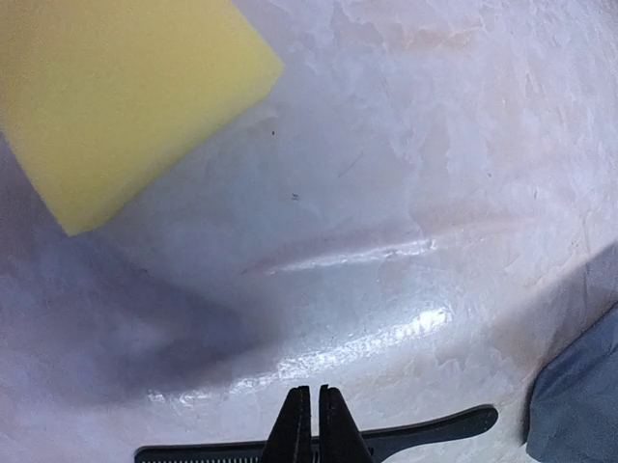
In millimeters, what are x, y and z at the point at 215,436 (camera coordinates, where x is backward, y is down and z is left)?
(-115, 81, 37)

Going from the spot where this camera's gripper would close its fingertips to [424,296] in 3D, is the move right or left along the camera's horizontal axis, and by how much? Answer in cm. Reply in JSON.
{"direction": "right", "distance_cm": 4.6}

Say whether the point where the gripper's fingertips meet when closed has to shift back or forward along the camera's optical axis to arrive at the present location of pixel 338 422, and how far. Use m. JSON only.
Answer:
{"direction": "back", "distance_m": 0.023}

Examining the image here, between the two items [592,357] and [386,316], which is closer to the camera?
[386,316]

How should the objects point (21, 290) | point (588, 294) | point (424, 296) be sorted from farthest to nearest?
point (588, 294), point (424, 296), point (21, 290)

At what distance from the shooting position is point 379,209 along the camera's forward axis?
12.5cm

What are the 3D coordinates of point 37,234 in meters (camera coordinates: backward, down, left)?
(-0.091, 0.001, 0.093)

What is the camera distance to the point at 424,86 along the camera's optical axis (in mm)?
125

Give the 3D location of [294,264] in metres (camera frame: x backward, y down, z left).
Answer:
(-0.118, 0.011, 0.006)

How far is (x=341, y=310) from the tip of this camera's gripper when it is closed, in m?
0.038

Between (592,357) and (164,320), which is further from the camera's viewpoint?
(592,357)

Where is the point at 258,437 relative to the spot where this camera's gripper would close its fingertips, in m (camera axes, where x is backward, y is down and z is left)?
(-0.026, 0.033, 0.022)

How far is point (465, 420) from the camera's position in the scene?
0.150 m

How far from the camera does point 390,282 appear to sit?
129 mm

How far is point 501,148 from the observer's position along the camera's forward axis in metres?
0.140

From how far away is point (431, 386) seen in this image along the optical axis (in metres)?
0.142

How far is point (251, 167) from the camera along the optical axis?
0.361 ft

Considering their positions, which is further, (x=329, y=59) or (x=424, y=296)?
(x=424, y=296)

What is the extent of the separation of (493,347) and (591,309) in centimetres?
11.2

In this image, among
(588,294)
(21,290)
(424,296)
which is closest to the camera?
(21,290)

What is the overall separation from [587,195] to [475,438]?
166mm

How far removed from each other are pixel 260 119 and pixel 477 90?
0.100m

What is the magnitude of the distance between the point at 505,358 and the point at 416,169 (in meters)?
0.117

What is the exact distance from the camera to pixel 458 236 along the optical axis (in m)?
0.136

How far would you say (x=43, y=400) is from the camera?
9.4 cm

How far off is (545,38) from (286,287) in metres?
0.204

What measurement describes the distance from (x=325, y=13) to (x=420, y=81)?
47 millimetres
